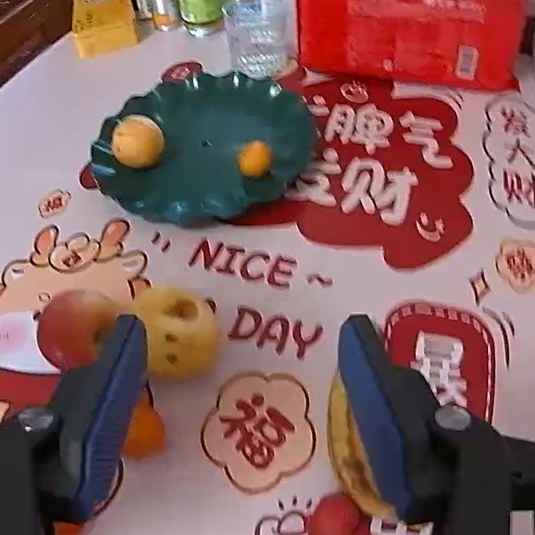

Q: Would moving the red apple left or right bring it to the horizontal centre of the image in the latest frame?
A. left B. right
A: B
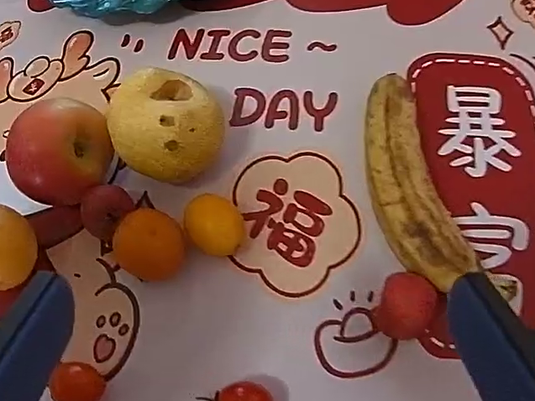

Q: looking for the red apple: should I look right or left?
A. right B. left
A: B
